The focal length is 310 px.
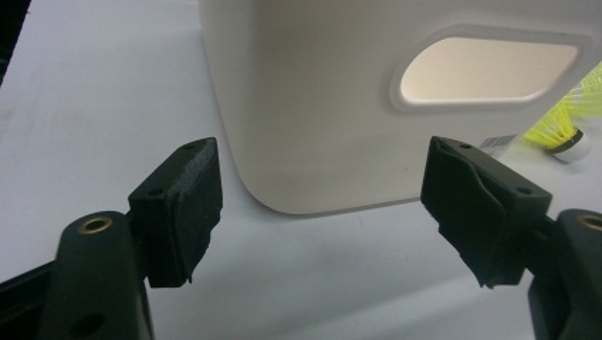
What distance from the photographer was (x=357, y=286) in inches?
6.07

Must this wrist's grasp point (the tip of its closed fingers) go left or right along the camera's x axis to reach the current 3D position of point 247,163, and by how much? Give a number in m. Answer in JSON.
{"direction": "left", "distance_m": 0.036}

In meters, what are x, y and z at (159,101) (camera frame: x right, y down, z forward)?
(-0.099, -0.049, 0.216)

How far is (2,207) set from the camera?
0.142 m

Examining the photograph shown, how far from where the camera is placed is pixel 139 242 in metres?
0.070

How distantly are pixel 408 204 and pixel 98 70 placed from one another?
0.784 ft

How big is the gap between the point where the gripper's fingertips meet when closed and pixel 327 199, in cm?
5.3

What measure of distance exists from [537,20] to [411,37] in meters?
0.047

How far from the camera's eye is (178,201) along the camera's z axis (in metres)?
0.075

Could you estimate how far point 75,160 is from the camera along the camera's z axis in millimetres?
168

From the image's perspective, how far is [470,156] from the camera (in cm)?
9.0

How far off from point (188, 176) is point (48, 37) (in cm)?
25.0

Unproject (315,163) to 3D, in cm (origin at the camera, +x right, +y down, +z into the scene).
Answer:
(0.7, -0.3, 13.7)

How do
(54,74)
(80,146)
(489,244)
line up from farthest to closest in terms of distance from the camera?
(54,74) > (80,146) > (489,244)

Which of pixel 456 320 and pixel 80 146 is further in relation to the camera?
pixel 80 146

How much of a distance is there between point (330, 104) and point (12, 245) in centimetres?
14.8

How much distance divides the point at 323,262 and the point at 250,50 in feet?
0.356

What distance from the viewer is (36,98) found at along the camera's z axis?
193 mm

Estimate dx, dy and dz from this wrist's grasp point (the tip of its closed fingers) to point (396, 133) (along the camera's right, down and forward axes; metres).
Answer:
(0.032, -0.018, 0.023)

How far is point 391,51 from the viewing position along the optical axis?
0.096m

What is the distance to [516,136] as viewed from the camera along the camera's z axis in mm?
167

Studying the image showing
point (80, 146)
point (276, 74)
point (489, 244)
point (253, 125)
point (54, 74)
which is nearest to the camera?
point (489, 244)

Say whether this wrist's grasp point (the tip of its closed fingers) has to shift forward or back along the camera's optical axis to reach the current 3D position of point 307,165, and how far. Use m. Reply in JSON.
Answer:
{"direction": "forward", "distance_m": 0.026}

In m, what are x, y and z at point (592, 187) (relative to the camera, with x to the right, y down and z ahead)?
(0.247, 0.015, 0.259)

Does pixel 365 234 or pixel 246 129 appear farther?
pixel 365 234

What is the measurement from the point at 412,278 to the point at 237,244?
0.094m

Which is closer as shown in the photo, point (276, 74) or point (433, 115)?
point (276, 74)
